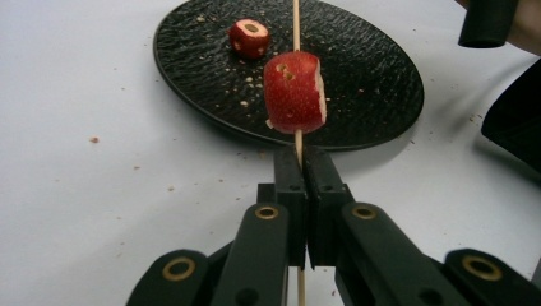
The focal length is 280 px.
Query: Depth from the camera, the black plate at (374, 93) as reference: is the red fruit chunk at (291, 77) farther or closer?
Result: Closer
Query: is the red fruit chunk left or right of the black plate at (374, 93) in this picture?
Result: Left
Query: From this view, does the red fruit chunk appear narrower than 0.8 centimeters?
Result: No
